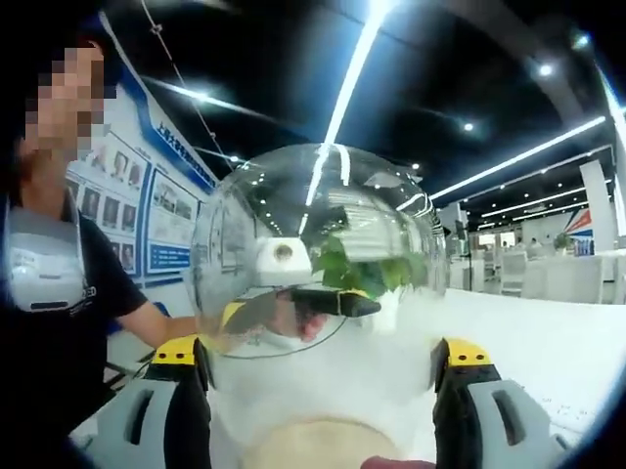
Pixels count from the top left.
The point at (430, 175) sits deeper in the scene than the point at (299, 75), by 6.2 feet.
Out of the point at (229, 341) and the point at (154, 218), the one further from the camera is the point at (154, 218).
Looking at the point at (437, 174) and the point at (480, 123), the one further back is the point at (437, 174).
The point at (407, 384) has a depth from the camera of 0.2 feet.
